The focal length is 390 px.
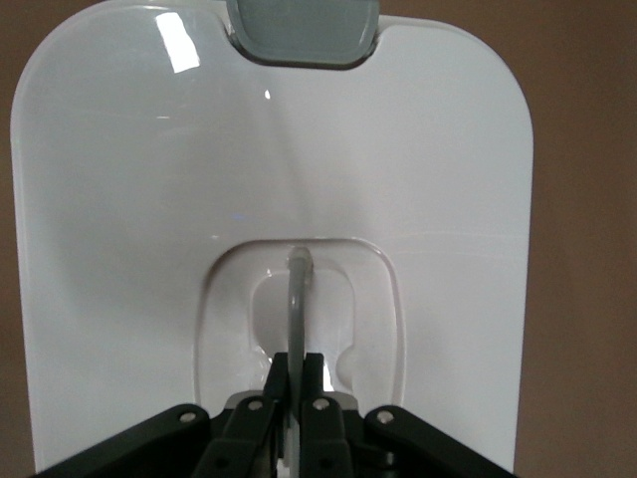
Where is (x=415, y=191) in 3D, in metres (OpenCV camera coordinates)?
(0.043, -0.023, 0.175)

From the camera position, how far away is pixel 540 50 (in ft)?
1.41

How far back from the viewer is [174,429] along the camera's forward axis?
10.4 centimetres

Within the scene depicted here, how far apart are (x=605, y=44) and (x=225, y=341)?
0.51 metres

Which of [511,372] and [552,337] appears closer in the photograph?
[511,372]

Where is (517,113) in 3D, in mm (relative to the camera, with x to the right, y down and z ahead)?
(91, -61, 178)

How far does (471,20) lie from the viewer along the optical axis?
0.43 m

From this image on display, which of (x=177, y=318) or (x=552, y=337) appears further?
(x=552, y=337)

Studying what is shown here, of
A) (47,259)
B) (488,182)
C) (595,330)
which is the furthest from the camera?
(595,330)

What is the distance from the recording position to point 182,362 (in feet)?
0.56

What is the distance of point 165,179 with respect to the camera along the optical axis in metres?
0.16

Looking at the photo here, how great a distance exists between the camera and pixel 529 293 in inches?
18.69

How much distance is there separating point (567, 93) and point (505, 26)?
104 millimetres

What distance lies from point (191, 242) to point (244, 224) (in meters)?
0.02

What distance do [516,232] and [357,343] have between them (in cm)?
9.3

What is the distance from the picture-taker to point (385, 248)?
0.18m

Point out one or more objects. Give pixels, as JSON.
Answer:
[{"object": "clear handle", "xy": [297, 300]}]

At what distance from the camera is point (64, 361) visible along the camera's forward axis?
161 millimetres
